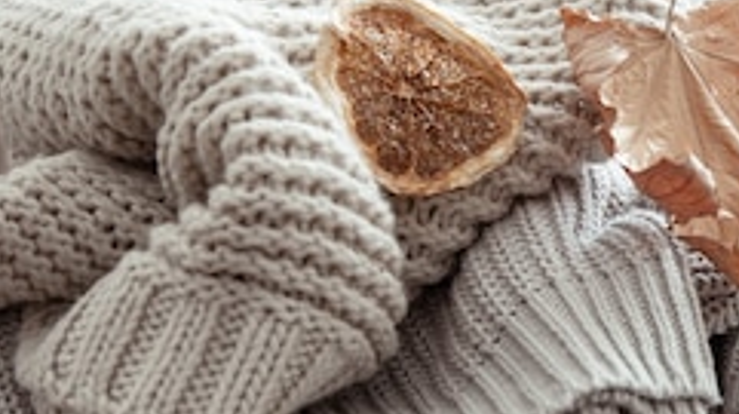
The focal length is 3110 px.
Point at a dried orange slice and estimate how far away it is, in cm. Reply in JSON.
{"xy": [418, 93], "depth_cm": 105.6}
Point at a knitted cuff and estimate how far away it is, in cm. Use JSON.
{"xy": [182, 369], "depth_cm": 99.1}
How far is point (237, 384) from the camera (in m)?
0.991
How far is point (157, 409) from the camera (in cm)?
99.0
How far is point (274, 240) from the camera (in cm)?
98.9
